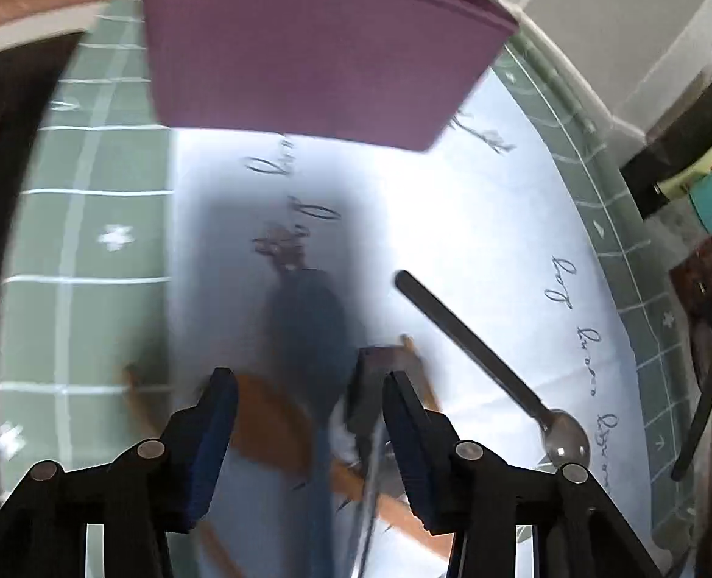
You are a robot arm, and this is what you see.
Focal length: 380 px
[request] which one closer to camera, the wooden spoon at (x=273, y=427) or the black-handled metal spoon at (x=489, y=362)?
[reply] The wooden spoon.
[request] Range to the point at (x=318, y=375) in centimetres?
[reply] Roughly 15.5cm from the viewpoint.
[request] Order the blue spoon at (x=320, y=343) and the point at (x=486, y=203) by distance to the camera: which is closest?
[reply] The blue spoon at (x=320, y=343) sits closer.
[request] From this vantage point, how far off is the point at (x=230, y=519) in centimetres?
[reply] Approximately 12.0cm.
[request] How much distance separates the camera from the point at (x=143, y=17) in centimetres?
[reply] The depth is 11.4cm.
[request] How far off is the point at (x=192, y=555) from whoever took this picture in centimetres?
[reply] Looks like 10.9cm.
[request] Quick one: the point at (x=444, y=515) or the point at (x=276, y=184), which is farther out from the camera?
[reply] The point at (x=276, y=184), it's more distant.
